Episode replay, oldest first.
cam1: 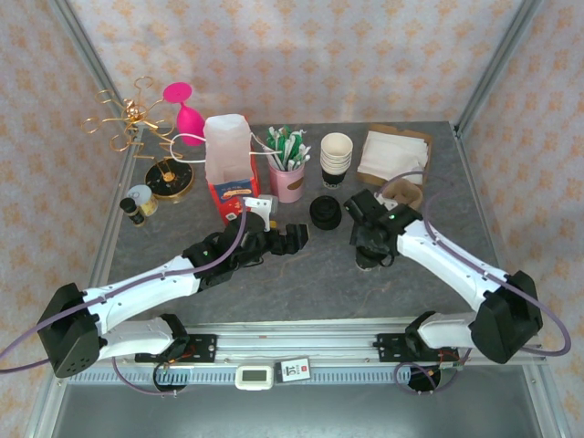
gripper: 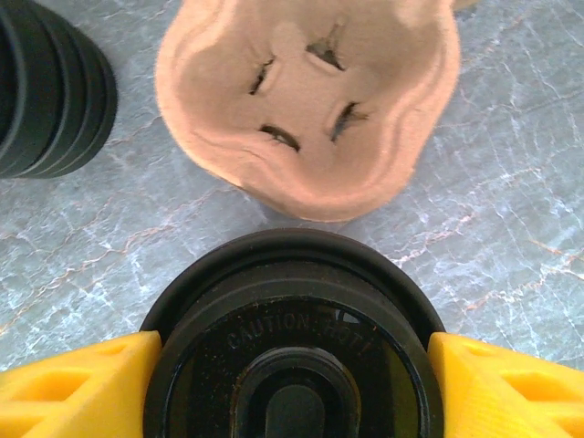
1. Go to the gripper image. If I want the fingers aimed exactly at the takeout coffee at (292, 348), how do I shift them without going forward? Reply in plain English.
Move 1mm left and 11mm up.
